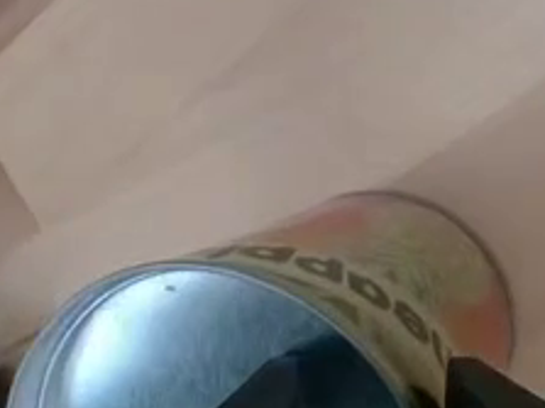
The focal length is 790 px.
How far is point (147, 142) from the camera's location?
0.207 meters

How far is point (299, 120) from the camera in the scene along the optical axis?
193 millimetres

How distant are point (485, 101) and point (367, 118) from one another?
2.7 cm

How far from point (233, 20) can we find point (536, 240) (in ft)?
0.290

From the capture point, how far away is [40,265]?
0.225 metres

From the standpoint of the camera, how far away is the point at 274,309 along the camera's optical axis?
10.3cm

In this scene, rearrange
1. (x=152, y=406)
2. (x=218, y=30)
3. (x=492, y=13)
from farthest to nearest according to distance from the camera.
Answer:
(x=218, y=30) > (x=492, y=13) > (x=152, y=406)

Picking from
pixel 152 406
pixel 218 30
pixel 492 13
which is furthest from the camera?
pixel 218 30

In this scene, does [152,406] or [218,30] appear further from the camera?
[218,30]

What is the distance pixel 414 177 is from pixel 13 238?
116mm

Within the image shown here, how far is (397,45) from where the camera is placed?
0.182m

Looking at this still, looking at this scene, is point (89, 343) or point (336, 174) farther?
point (336, 174)

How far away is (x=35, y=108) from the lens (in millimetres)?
217

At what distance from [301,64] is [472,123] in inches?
1.67

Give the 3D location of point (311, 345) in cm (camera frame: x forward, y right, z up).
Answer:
(10.1, 0.5, -1.8)

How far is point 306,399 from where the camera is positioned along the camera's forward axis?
0.336 feet

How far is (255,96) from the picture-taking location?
0.195m

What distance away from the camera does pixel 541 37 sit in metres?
0.171

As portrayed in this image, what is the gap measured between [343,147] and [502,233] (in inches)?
1.66

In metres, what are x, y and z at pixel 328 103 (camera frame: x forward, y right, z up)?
(0.190, 0.014, 0.024)

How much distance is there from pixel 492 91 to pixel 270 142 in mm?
54

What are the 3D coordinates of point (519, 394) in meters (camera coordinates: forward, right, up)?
(0.091, 0.029, -0.022)

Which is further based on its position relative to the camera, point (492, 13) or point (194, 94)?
point (194, 94)
